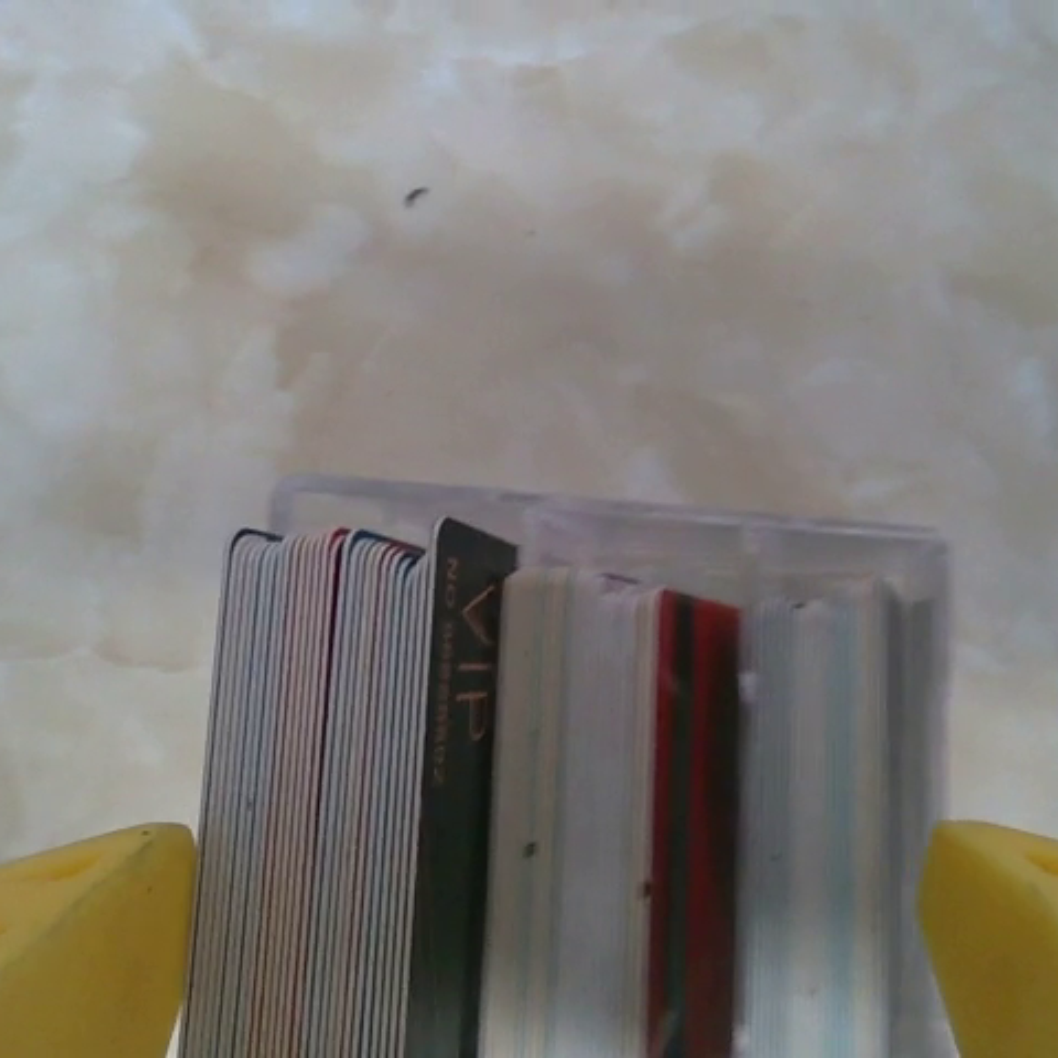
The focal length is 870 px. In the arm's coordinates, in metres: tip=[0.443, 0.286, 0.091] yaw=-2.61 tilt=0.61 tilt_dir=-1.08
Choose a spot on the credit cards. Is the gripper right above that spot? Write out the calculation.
Credit cards: pixel (514, 794)
Where the gripper would land: (559, 844)
Gap right in the image: about -0.005 m
Gap up in the image: about 0.005 m
Image right, in the arm's axes = (cos(yaw), sin(yaw)) = (cos(-2.61), sin(-2.61)) = (-0.862, -0.507)
Image up, in the arm's axes = (-sin(yaw), cos(yaw)) = (0.507, -0.862)
Move = gap right * image right + gap up * image up = -0.005 * (-0.862, -0.507) + 0.005 * (0.507, -0.862) = (0.007, -0.002) m
Target = tip + move = (0.443, 0.286) + (0.007, -0.002) = (0.450, 0.284) m
Length of the move = sqrt(0.007^2 + (-0.002)^2) = 0.007 m
Lined up (within 0.02 m)? 0.007 < 0.02, so yes
